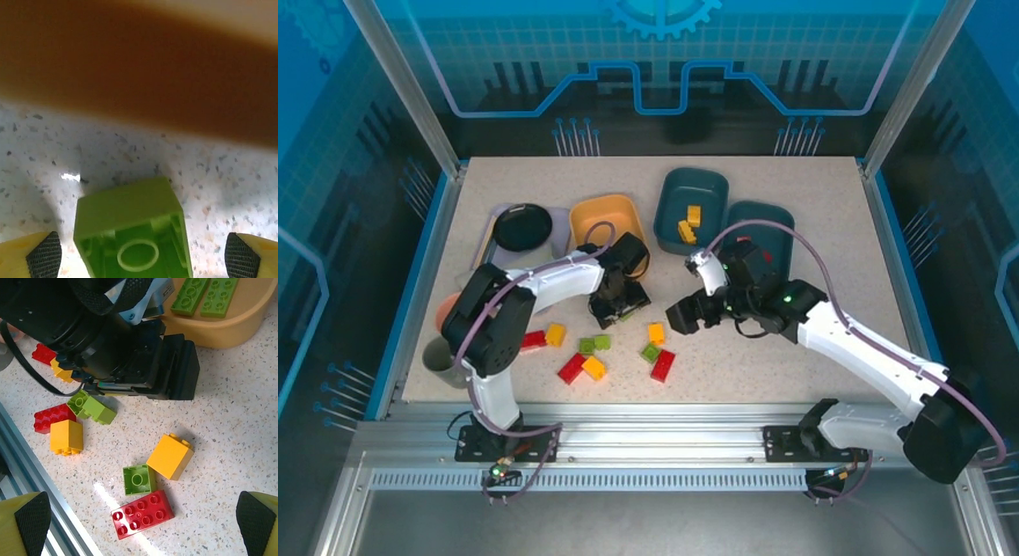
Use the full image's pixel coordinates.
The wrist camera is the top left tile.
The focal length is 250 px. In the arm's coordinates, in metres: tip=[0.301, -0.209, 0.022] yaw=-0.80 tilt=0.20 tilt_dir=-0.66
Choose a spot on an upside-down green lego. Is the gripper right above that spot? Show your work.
Upside-down green lego: pixel (133, 237)
Where the gripper would land: (142, 245)
Gap right in the image: about -0.006 m
Gap up in the image: about 0.015 m
Image right, in the arm's axes = (cos(yaw), sin(yaw)) = (cos(-0.80), sin(-0.80)) = (0.697, -0.717)
Image up, in the arm's axes = (-sin(yaw), cos(yaw)) = (0.717, 0.697)
Move = gap right * image right + gap up * image up = -0.006 * (0.697, -0.717) + 0.015 * (0.717, 0.697) = (0.007, 0.015) m
Goal = tip + move = (0.301, -0.209) + (0.007, 0.015) = (0.308, -0.194) m
Distance to move = sqrt(0.007^2 + 0.015^2) = 0.017 m
Lined up (within 0.02 m)? 0.017 < 0.02, so yes
